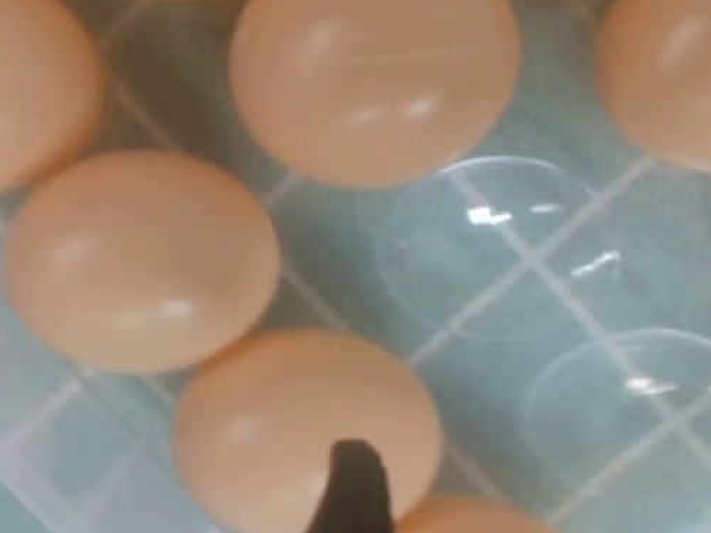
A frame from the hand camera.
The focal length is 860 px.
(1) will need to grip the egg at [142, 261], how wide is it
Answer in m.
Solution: 0.050 metres
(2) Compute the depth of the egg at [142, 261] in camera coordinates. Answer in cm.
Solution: 15.4 centimetres
